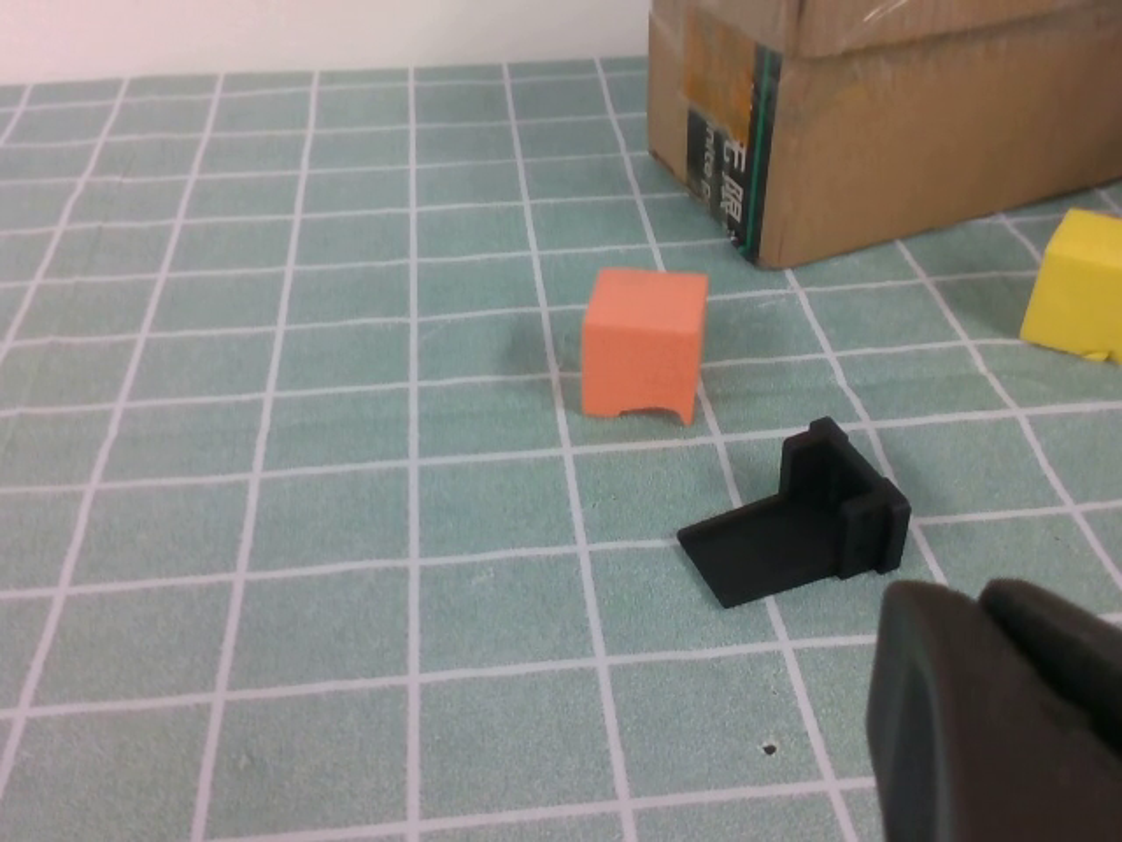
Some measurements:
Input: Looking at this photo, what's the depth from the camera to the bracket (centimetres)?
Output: Around 30.5 centimeters.
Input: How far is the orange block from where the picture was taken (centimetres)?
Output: Around 32.7 centimeters.
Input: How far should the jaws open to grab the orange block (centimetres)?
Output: Around 3.7 centimeters.
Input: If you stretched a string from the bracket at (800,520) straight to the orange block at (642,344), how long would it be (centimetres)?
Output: Around 7.1 centimeters.
